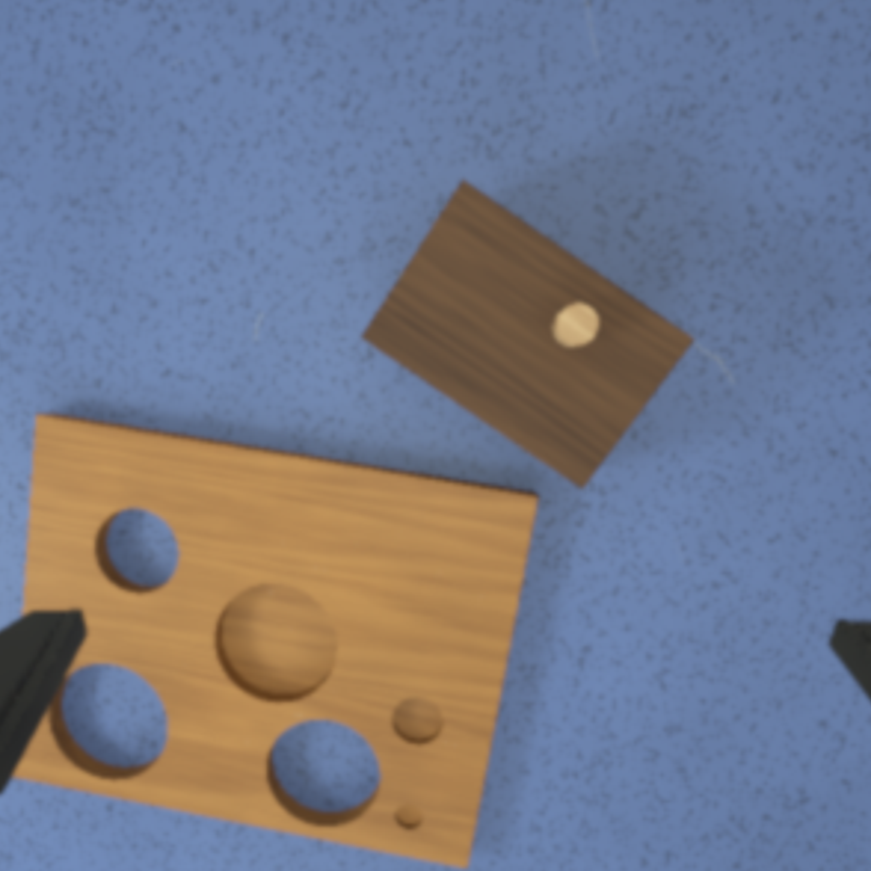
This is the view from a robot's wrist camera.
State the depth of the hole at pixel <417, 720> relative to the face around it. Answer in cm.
0.5
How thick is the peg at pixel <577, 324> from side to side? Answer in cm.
1.1
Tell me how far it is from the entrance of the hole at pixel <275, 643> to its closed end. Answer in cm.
0.8
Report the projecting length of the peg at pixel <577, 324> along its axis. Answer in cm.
1.0
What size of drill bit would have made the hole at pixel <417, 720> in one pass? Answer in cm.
1.8
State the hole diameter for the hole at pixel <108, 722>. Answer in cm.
4.6
